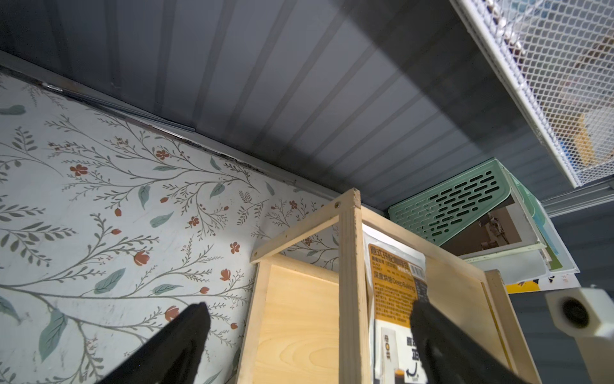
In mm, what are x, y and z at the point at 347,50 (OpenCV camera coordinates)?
(54, -174, 283)

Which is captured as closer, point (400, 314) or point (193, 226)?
point (400, 314)

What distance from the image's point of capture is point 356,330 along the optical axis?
0.452ft

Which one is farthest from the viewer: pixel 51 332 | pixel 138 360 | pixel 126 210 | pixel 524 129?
pixel 524 129

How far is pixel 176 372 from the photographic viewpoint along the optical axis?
8.1cm

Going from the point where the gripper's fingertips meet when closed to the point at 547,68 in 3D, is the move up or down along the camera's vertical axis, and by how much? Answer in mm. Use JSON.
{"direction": "up", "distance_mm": 142}

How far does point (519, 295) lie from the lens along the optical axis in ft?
1.997

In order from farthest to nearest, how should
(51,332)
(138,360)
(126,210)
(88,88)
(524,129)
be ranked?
(524,129)
(88,88)
(126,210)
(51,332)
(138,360)

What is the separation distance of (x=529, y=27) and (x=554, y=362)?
2.511 feet

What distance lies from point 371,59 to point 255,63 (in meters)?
0.159

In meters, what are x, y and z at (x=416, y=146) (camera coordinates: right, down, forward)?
(0.219, -0.085, 0.430)

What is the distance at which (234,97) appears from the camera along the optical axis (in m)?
0.344

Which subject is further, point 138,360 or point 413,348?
point 413,348

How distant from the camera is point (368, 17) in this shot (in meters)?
0.252

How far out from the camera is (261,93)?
1.108 feet

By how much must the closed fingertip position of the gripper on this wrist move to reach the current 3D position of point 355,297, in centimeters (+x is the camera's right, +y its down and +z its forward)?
(3.3, 1.7, 5.2)

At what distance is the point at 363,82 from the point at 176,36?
0.256m

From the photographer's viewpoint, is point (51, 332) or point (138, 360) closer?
point (138, 360)

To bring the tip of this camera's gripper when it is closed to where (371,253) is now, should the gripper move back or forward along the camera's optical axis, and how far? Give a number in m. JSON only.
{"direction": "forward", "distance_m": 0.083}

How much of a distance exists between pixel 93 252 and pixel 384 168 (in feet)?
1.647

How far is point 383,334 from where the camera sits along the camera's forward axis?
0.149 m

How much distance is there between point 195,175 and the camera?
0.346m

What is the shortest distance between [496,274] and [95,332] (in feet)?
1.671

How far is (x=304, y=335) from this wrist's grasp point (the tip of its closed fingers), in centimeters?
27.5

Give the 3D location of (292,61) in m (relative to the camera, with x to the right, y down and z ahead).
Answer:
(-0.020, -0.168, 0.297)

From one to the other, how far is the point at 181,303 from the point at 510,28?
40.4 centimetres

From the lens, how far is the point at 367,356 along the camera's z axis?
131 millimetres
